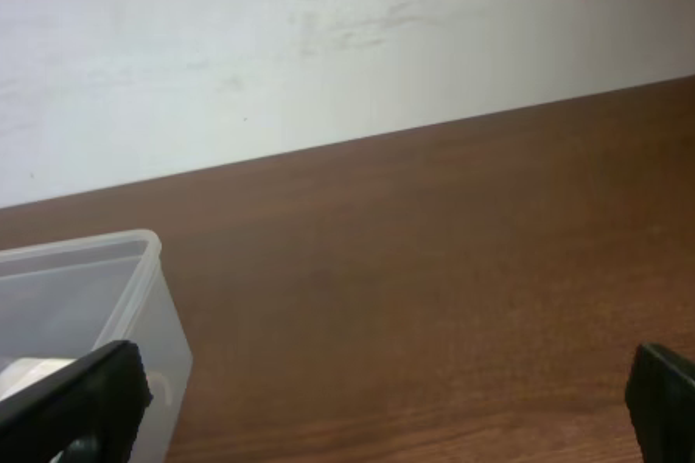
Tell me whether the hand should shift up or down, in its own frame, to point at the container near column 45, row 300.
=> down
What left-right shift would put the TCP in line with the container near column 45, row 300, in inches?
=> left: 8.2 inches
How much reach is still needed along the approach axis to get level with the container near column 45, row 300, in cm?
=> 17.9 centimeters
